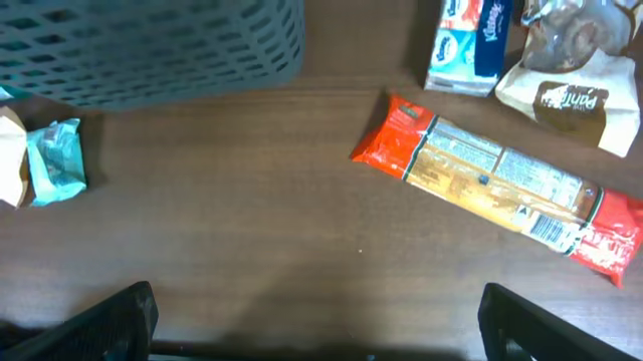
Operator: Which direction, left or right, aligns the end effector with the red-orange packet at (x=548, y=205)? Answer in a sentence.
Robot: To grasp the red-orange packet at (x=548, y=205), the jaws have to slide right.
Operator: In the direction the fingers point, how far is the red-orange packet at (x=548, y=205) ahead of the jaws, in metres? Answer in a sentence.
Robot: Looking down the gripper's axis, the fingertips are behind the red-orange packet at (x=548, y=205) by 0.219m.
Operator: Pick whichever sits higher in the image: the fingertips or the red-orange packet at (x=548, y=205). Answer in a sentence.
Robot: The red-orange packet at (x=548, y=205) is higher in the image.
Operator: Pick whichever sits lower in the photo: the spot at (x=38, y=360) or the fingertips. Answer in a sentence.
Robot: The spot at (x=38, y=360) is lower in the photo.
